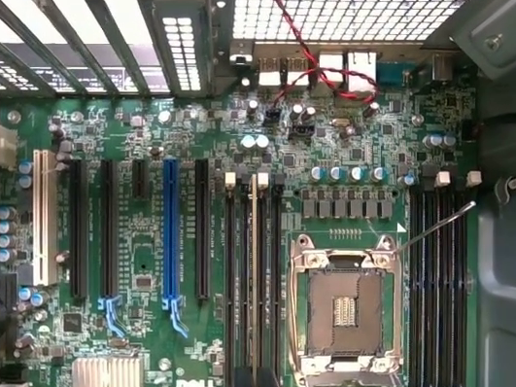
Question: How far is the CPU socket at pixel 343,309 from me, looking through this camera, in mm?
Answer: 259 mm.

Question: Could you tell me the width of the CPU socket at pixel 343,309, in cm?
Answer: 7.8 cm.

